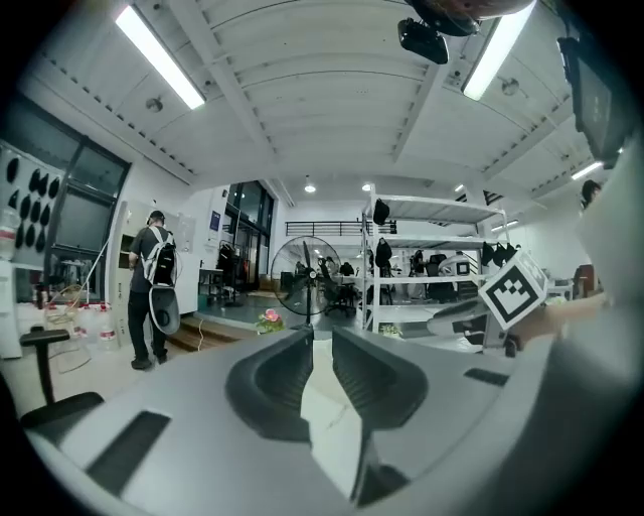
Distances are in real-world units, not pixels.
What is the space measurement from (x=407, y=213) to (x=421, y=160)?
1.115m

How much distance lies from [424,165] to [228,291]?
5129mm

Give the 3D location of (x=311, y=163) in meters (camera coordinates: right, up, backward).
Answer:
(-0.162, 1.418, -2.162)

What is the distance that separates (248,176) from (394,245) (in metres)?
2.567

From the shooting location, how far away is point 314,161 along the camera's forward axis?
7.075 ft

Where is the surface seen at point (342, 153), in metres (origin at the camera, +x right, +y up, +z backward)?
(0.328, 1.586, -2.119)

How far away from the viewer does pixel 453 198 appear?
18.084 ft

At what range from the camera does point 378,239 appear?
139.2cm

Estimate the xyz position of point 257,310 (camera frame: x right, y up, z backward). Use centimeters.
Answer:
(-131.7, -115.2, -284.8)

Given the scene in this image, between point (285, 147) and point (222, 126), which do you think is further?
point (285, 147)

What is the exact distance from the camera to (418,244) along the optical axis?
164.4 cm

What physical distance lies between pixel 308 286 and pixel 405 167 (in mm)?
2283

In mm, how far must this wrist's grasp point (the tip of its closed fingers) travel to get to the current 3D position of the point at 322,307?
1492

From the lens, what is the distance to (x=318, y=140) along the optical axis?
1.876 m

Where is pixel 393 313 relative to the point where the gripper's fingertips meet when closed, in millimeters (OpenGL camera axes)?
(752, -574, -1340)

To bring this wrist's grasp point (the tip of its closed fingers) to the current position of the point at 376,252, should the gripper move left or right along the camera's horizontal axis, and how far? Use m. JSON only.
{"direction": "right", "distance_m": 0.497}

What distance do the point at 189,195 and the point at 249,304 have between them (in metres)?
2.729

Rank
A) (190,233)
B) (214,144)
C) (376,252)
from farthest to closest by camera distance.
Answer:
(190,233), (214,144), (376,252)

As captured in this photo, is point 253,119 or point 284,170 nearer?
point 253,119

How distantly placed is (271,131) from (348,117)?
1041 millimetres

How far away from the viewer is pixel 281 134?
5.745 feet

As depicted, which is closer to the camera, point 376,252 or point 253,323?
point 376,252

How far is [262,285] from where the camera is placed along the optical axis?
5.895 metres

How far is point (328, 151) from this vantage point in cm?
209.1

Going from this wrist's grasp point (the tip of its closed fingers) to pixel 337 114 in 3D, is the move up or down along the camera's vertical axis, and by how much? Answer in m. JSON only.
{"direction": "up", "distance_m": 1.732}

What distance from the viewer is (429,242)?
1.485 m

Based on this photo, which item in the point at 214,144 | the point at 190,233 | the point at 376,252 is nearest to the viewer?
the point at 376,252
